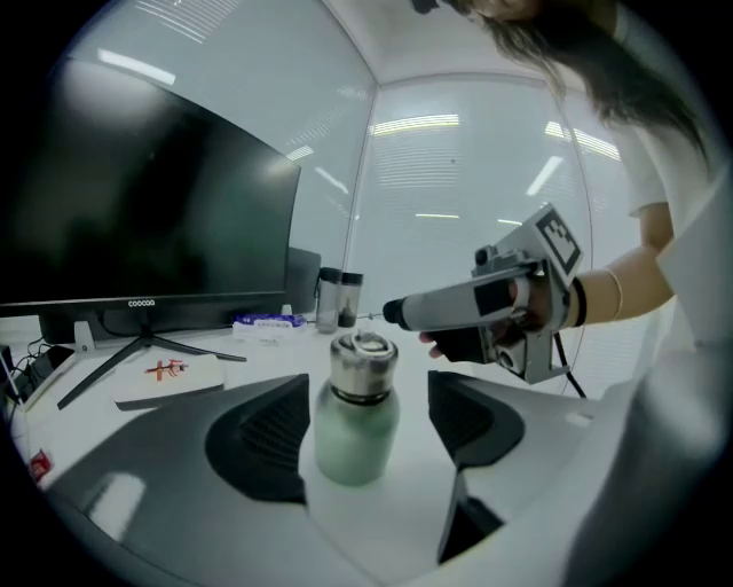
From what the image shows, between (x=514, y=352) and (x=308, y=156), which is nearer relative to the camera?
(x=514, y=352)

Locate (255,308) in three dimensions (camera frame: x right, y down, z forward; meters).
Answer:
(-0.323, 0.053, 0.442)

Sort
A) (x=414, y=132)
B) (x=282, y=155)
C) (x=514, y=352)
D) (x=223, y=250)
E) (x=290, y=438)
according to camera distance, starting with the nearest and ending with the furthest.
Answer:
(x=290, y=438) → (x=514, y=352) → (x=223, y=250) → (x=282, y=155) → (x=414, y=132)

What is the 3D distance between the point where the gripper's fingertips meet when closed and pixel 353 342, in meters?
0.026

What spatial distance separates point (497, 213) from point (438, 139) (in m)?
0.493

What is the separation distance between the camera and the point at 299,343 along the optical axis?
40.8cm

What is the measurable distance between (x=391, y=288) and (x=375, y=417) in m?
0.736

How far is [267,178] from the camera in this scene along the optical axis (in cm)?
31.6

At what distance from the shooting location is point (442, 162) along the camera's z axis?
68.2 cm

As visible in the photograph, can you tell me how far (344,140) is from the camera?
698 mm

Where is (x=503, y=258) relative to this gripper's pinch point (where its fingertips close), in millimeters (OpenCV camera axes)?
(111, -82, 19)

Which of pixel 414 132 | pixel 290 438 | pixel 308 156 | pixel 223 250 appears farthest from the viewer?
pixel 414 132

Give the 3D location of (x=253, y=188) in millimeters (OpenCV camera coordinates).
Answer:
(-242, -215, 293)

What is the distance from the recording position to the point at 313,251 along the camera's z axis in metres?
0.690

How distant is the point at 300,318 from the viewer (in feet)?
1.559

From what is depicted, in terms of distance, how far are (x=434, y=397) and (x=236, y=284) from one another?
379 millimetres

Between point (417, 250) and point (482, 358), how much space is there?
665mm

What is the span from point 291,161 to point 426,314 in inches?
19.44

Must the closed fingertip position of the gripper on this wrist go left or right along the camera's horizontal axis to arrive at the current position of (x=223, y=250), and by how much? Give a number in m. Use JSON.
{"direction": "left", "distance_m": 0.280}

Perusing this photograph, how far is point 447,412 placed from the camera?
0.212 feet

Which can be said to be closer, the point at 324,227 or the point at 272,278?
the point at 272,278

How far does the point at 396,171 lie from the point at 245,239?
2.635ft

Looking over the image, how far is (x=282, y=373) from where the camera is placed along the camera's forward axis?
0.892ft

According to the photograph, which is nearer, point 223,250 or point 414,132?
point 223,250

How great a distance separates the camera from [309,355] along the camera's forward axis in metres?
0.356

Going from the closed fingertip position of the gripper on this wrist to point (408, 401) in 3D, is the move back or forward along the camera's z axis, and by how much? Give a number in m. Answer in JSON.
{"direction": "forward", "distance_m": 0.141}

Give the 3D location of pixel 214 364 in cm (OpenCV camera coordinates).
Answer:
(-23.6, 11.3, 20.1)
